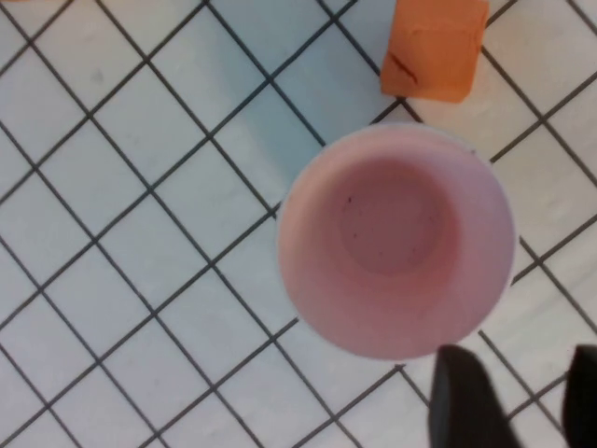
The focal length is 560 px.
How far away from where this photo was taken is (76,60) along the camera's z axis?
0.330m

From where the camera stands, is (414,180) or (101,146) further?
(101,146)

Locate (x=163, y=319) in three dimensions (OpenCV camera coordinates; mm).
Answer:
(-76, 53, 338)

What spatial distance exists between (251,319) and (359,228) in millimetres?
85

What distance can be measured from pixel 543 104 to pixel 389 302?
0.123 metres

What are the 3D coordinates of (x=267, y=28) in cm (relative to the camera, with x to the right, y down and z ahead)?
(-1.3, -10.9, 30.4)

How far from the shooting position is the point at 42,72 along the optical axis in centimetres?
33.4

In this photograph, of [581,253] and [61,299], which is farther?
[61,299]

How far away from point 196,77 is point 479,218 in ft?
0.561

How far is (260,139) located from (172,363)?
0.473 ft

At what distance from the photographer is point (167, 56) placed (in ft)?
1.048

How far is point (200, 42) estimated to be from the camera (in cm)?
31.5

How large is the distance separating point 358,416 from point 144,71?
0.760 feet

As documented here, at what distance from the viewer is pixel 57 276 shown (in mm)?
347

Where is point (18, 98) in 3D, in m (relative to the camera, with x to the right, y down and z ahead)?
(-0.162, -0.079, 0.339)

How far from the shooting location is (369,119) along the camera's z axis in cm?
29.9

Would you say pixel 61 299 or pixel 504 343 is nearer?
pixel 504 343

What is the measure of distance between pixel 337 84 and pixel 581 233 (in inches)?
5.64

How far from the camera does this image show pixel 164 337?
1.112ft

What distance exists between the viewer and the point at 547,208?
28.1 centimetres

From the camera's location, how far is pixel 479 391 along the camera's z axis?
0.299ft
